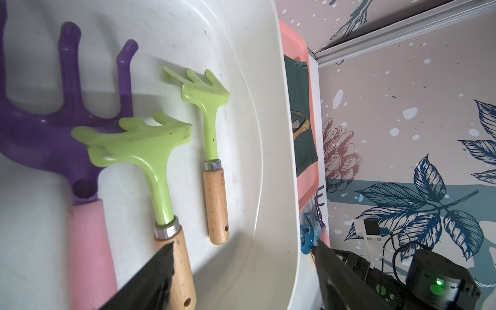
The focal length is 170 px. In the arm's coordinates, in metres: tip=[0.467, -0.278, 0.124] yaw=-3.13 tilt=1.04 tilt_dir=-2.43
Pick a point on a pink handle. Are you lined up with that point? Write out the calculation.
Pink handle: at (93, 283)
Where the gripper would land if it went straight down: (172, 226)
Offset right in the picture ≈ -0.045 m
Offset up in the picture ≈ -0.024 m
Picture right, in the arm's axes = (cos(yaw), sin(yaw)) = (cos(-3.13), sin(-3.13)) = (-1.000, -0.012)
Picture up, in the arm's axes = (-sin(yaw), cos(yaw)) = (0.012, -1.000)
Move = offset right * picture right + offset up * picture up = -0.045 * (-1.000, -0.012) + (-0.024) * (0.012, -1.000) = (0.045, 0.025) m
New position = tip + move = (0.467, -0.278) + (0.045, 0.025) = (0.512, -0.253) m
Length of the move = sqrt(0.045^2 + 0.025^2) = 0.051 m
Lined up (within 0.02 m)? 0.051 >= 0.02, so no
